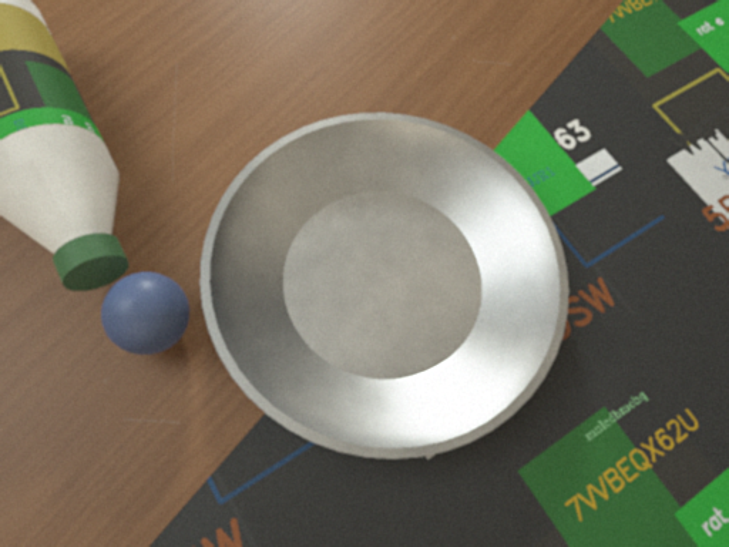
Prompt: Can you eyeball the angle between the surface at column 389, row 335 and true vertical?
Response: about 90 deg

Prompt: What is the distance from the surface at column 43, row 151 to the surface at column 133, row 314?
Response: about 8.5 centimetres

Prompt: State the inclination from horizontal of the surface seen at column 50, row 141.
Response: about 20 deg

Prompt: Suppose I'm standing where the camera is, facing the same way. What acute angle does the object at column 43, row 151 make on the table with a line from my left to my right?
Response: about 60 deg

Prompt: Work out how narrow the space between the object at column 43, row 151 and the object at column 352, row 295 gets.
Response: about 3.4 centimetres

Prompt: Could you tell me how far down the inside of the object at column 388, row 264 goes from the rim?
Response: about 2.1 centimetres

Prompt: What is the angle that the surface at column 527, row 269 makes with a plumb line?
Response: about 58 deg

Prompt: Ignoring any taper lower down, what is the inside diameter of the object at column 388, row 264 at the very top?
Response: about 17.8 centimetres

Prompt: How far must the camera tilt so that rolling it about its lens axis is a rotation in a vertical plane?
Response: about 68 deg

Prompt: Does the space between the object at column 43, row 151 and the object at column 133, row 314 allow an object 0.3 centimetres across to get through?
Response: yes

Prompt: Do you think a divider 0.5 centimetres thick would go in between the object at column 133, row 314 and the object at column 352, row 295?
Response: yes

